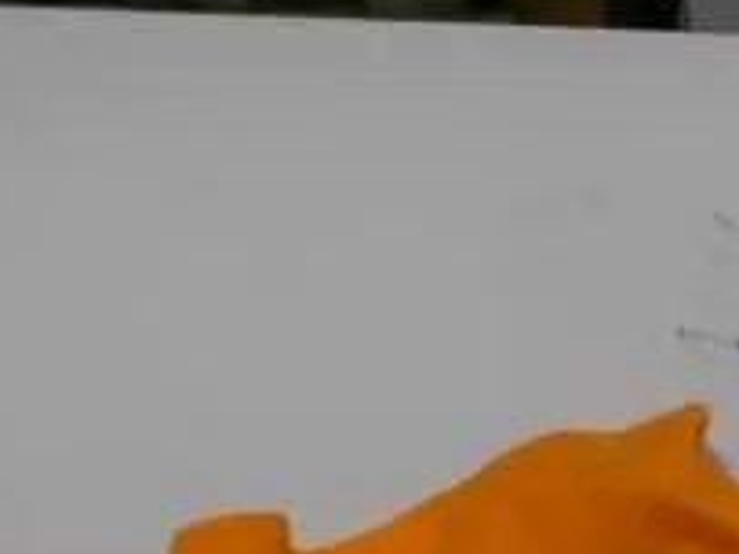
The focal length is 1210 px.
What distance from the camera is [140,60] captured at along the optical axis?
45.5cm

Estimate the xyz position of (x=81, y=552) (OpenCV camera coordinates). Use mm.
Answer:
(-61, 61, 285)

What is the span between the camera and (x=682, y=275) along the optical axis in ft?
1.029

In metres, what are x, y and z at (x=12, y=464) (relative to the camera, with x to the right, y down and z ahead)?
(-0.081, 0.045, 0.311)

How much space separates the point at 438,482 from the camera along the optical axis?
27.7 cm

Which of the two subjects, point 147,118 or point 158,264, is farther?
point 147,118

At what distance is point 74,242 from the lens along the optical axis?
0.378 meters

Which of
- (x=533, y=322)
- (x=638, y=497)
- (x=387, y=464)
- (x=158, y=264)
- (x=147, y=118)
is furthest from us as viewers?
(x=147, y=118)

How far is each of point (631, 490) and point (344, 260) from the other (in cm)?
13.2

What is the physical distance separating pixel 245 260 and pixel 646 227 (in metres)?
0.111

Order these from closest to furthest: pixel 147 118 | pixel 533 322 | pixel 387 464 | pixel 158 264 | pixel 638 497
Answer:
pixel 638 497
pixel 387 464
pixel 533 322
pixel 158 264
pixel 147 118

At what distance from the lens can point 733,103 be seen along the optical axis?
0.371 meters

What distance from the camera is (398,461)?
0.284m

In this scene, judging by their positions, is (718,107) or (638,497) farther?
(718,107)

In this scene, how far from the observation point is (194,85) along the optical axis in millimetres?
435

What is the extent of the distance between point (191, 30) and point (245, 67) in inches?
1.46

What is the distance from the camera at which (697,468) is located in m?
0.245

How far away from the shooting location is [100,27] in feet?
1.570

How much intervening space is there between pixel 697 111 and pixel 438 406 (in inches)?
5.56

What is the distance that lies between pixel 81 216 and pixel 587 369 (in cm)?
16.7

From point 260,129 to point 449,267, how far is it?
0.328 feet

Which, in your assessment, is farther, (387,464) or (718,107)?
(718,107)

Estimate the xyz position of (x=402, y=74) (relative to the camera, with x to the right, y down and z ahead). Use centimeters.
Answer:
(1.3, -6.7, 41.9)
